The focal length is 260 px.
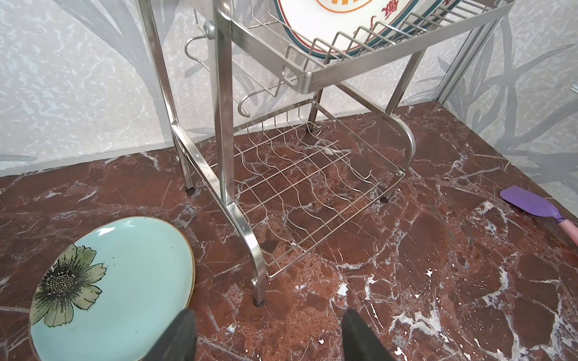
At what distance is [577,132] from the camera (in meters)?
0.60

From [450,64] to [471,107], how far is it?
0.432 ft

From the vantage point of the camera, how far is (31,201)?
412 millimetres

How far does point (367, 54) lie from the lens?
15.4 centimetres

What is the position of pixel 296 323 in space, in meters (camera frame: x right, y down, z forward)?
(0.009, 0.189, 0.364)

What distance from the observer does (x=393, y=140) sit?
662 mm

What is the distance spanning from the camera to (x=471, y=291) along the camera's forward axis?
0.44 m

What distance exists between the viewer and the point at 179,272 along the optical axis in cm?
36.6

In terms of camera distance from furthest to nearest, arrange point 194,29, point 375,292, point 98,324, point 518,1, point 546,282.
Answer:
1. point 518,1
2. point 546,282
3. point 194,29
4. point 375,292
5. point 98,324

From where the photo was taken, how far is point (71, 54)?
1.268 feet

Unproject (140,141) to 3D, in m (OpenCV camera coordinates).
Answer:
(-0.319, -0.078, 0.529)

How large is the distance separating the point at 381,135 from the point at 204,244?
0.49 metres

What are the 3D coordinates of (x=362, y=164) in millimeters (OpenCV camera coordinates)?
(163, -35, 589)

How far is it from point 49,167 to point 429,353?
70.3 cm

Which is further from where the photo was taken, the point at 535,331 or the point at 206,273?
the point at 535,331

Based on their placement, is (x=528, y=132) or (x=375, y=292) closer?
(x=375, y=292)

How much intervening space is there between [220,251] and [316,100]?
14.07 inches

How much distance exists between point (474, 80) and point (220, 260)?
82.4cm

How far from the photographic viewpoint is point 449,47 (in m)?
0.73

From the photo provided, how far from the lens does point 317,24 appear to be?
289 mm

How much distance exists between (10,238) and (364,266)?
22.16 inches

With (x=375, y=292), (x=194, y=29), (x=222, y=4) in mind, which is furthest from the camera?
(x=194, y=29)
